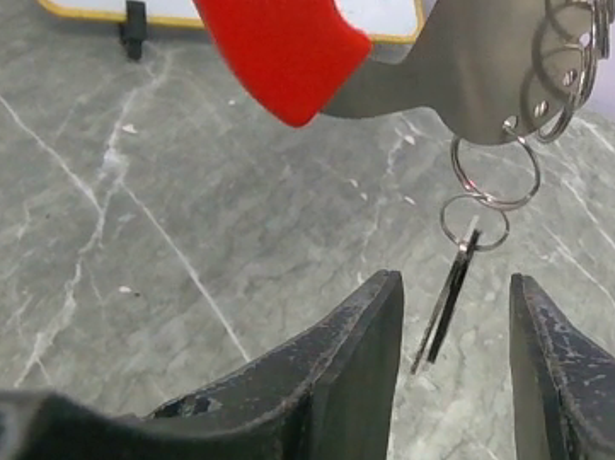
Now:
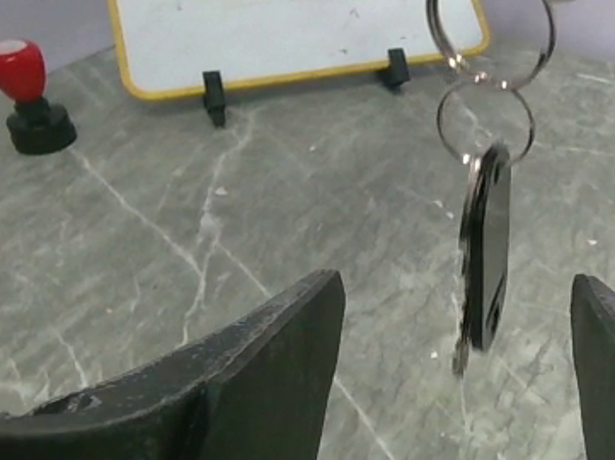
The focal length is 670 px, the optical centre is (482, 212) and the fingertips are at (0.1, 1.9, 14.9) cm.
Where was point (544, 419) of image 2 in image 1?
[433, 404]
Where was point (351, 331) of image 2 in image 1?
[256, 294]
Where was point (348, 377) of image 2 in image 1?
[247, 338]
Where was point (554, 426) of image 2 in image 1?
[441, 412]
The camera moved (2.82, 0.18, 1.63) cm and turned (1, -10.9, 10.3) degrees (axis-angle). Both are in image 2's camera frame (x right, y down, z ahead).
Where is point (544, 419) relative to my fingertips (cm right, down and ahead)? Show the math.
Same point in image 1: (433, 404)
Lens distortion: small
Without the rotation = (433, 404) rotated by (-1, 10.9, -10.3) degrees = (597, 413)
Parallax in x = 597 − 544 = 53 px
Pixels from centre = 597 − 482 = 115 px
Depth = (focal length × move right − pixels from centre × move ahead) / parallax = (670 × 2.82 − 115 × 1.63) / 53 = (1889.4 − 187.45) / 53 = 1701.95 / 53 = 32.1 cm
Right of the camera = (x − centre x) × depth / focal length = (544 − 482) × 32.1 / 670 = 3.0 cm
Down from the camera = (y − centre y) × depth / focal length = (419 − 212) × 32.1 / 670 = 9.9 cm
From the fingertips = (right, down, depth) − fingertips = (3.0, 9.9, 32.1) − (0.1, 1.9, 14.9) = (2.9, 8.0, 17.2) cm
Between the fingers? no
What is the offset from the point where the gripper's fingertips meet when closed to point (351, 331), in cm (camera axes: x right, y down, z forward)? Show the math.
Same point in image 1: (256, 294)
Lens distortion: small
Without the rotation = (256, 294) rotated by (-1, 10.9, -10.3) degrees = (408, 329)
Parallax in x = 408 − 351 = 57 px
Pixels from centre = 408 − 482 = -74 px
Depth = (focal length × move right − pixels from centre × move ahead) / parallax = (670 × 2.82 − (-74) × 1.63) / 57 = (1889.4 − (-120.62)) / 57 = 2010.02 / 57 = 35.3 cm
Right of the camera = (x − centre x) × depth / focal length = (351 − 482) × 35.3 / 670 = -6.9 cm
Down from the camera = (y − centre y) × depth / focal length = (331 − 212) × 35.3 / 670 = 6.3 cm
From the fingertips = (right, down, depth) − fingertips = (-6.9, 6.3, 35.3) − (0.1, 1.9, 14.9) = (-7.0, 4.4, 20.4) cm
Between the fingers? no
